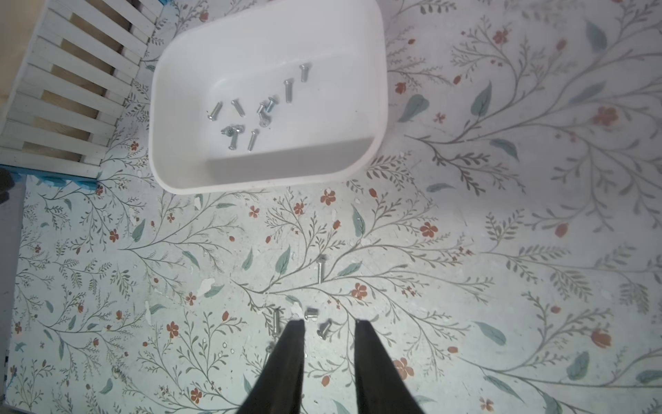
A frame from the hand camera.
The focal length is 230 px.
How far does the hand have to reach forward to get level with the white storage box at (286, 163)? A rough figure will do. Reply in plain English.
The fingertips would draw level with the white storage box at (286, 163) after a forward move of 8 in.
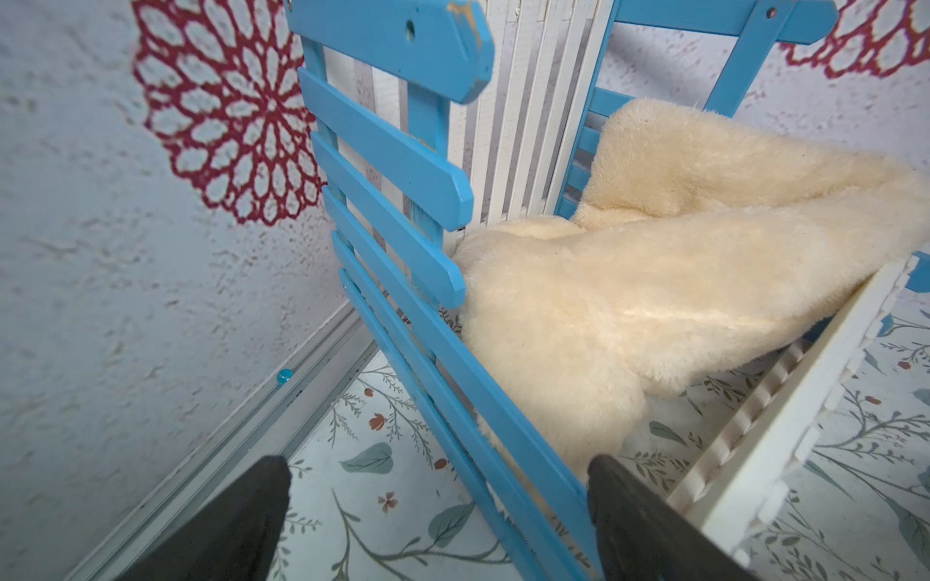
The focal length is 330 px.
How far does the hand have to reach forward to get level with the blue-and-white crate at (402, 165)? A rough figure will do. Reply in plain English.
The fingertips would draw level with the blue-and-white crate at (402, 165) after a forward move of 3 in.
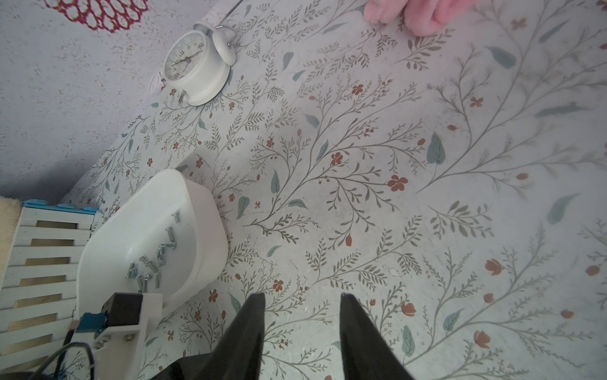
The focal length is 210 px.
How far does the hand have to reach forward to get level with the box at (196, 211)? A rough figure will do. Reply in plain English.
The fingertips would draw level with the box at (196, 211) after a forward move of 6 in.
